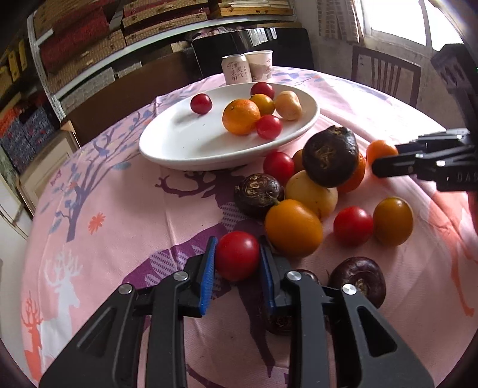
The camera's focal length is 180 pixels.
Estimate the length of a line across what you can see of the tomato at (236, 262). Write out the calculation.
Real span ≈ 3.3 cm
Endpoints: (235, 282), (239, 230)
Span in pixels = √((239 - 235)² + (282 - 230)²) = 52 px
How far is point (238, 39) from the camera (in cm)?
183.8
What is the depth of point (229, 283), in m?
0.121
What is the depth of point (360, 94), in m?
0.276
